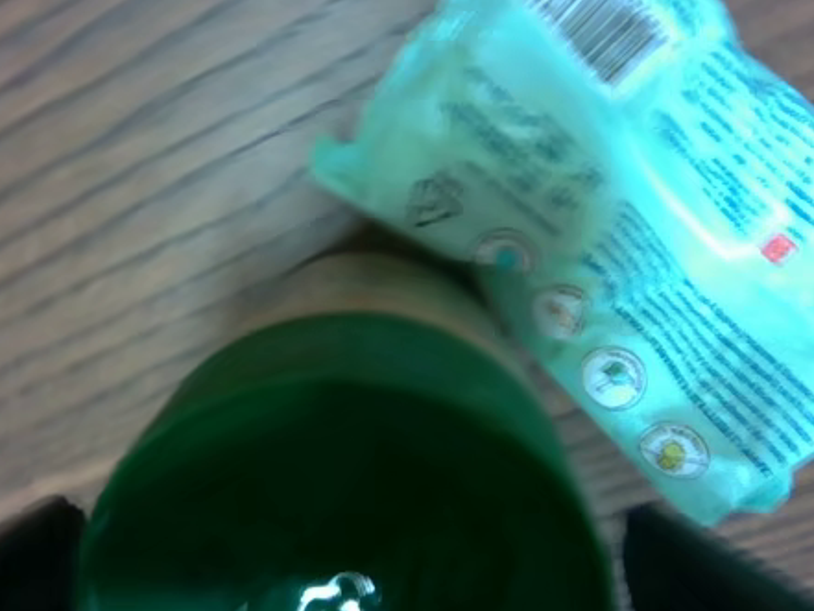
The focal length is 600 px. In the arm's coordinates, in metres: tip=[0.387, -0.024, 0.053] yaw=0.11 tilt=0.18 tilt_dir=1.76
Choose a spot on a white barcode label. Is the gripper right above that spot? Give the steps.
White barcode label: at (606, 21)
Going straight down, the gripper lands at: (368, 531)
Offset right in the picture ≈ 0.043 m
Offset up in the picture ≈ 0.082 m
Picture right, in the arm's axes = (cos(yaw), sin(yaw)) = (cos(0.11), sin(0.11)) = (0.994, 0.110)
Picture up, in the arm's axes = (-sin(yaw), cos(yaw)) = (-0.110, 0.994)
Move = offset right × picture right + offset up × picture up = 0.043 × (0.994, 0.110) + 0.082 × (-0.110, 0.994) = (0.034, 0.086) m
Goal = tip + move = (0.387, -0.024) + (0.034, 0.086) = (0.421, 0.062) m
Length of the move = √(0.034² + 0.086²) = 0.092 m
Lined up (within 0.02 m)? 0.092 ≥ 0.02, so no
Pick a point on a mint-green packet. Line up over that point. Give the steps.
Mint-green packet: at (586, 148)
Going straight down, the gripper lands at: (368, 531)
Offset right in the picture ≈ 0.040 m
Offset up in the picture ≈ 0.059 m
Picture right, in the arm's axes = (cos(yaw), sin(yaw)) = (cos(0.11), sin(0.11)) = (0.994, 0.110)
Picture up, in the arm's axes = (-sin(yaw), cos(yaw)) = (-0.110, 0.994)
Move = offset right × picture right + offset up × picture up = 0.040 × (0.994, 0.110) + 0.059 × (-0.110, 0.994) = (0.033, 0.063) m
Goal = tip + move = (0.387, -0.024) + (0.033, 0.063) = (0.420, 0.039) m
Length of the move = √(0.033² + 0.063²) = 0.071 m
Already lined up (within 0.02 m)? 0.071 ≥ 0.02, so no
